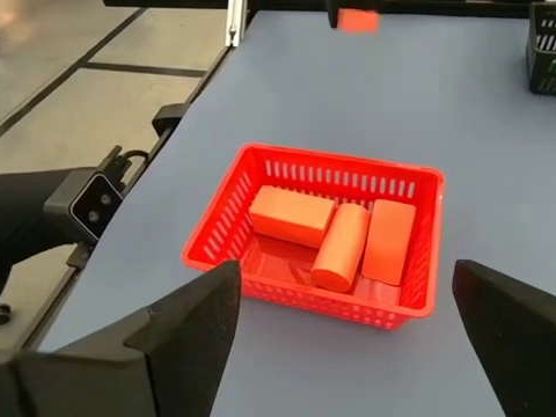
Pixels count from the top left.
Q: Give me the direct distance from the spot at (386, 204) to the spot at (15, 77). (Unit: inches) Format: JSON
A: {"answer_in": 98.8}
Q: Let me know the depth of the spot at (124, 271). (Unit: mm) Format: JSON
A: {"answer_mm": 295}
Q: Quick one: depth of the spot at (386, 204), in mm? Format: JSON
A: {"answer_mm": 252}
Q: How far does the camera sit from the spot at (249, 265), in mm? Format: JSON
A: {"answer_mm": 284}
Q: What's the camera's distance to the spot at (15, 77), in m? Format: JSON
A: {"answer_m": 2.145}
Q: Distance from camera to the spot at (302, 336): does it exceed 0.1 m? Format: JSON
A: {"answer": true}
